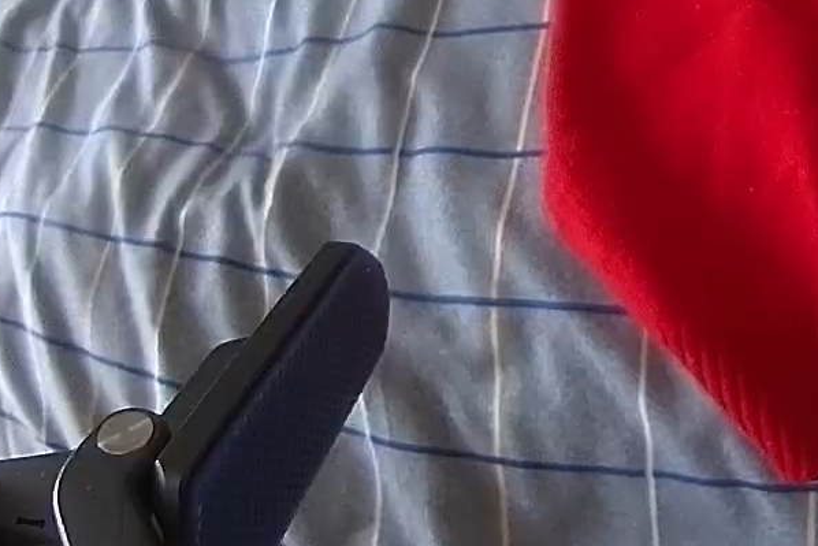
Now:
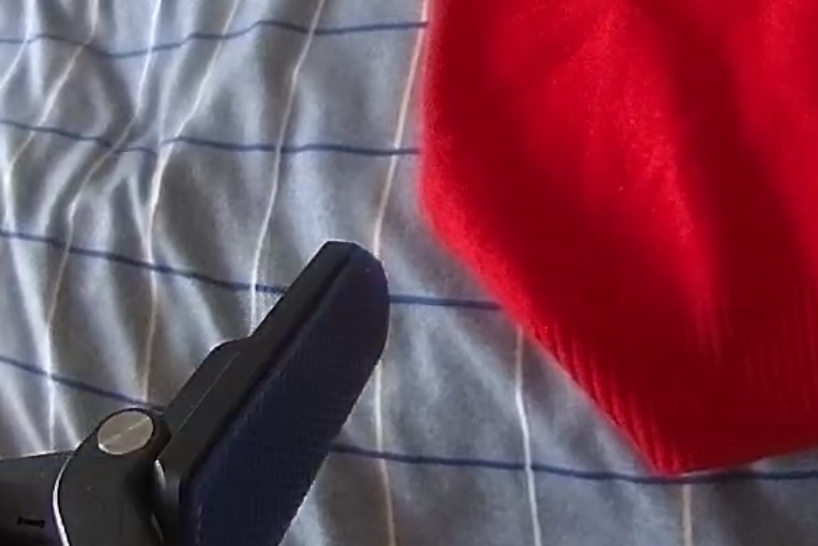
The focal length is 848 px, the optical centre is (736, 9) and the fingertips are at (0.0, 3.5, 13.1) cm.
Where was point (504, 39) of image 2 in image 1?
[628, 37]
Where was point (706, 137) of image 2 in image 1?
out of view
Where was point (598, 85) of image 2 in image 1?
[725, 82]
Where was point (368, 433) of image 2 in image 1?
[486, 438]
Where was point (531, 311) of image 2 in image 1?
[656, 314]
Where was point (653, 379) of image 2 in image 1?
[781, 384]
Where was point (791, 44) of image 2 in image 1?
out of view
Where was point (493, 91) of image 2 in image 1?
[617, 89]
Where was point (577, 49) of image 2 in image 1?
[704, 46]
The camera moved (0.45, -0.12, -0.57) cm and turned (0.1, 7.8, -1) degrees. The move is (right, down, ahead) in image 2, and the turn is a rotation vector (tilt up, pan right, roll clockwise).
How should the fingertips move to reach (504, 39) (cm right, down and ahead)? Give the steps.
Match in image 1: (628, 37)
Lens distortion: small
Corrected for the turn = (628, 37) rotated by (-0.1, -7.8, 1) degrees = (507, 36)
Disparity in x = 507 - 504 = 3 px, too small to triangulate
Depth ≈ 27.8 cm
Right of the camera ≈ -7.8 cm
Down from the camera ≈ 1.0 cm
From the fingertips = (right, down, depth) - fingertips = (-7.8, 1.0, 27.8) - (0.0, 3.5, 13.1) = (-7.8, -2.5, 14.7) cm
Between the fingers? no
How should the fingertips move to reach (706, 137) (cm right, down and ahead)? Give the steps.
Match in image 1: out of view, so can't triangulate
Depth ≈ 24.9 cm
Right of the camera = (x - centre x) * depth / focal length = (706 - 736) * 24.9 / 848 = -0.9 cm
Down from the camera = (y - centre y) * depth / focal length = (137 - 9) * 24.9 / 848 = 3.8 cm
From the fingertips = (right, down, depth) - fingertips = (-0.9, 3.8, 24.9) - (0.0, 3.5, 13.1) = (-0.9, 0.3, 11.8) cm
Between the fingers? no
